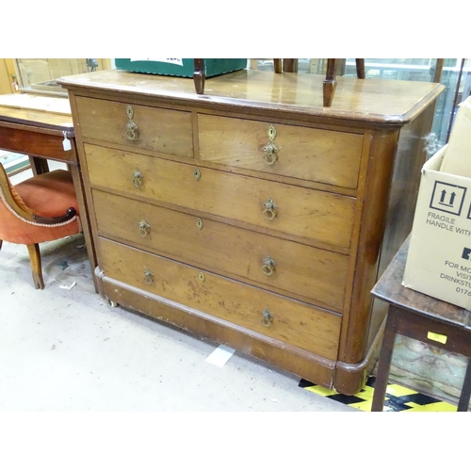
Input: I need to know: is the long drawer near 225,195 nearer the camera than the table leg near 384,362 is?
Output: No.
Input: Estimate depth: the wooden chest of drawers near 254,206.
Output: 2.38 meters.
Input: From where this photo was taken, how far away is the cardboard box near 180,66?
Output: 2.57 meters.
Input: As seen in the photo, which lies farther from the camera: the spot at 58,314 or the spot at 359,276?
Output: The spot at 58,314.
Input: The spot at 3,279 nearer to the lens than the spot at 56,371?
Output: No.
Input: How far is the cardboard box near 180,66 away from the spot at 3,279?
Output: 1.44 meters.
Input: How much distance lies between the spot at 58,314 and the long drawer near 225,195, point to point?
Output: 1.08 meters.
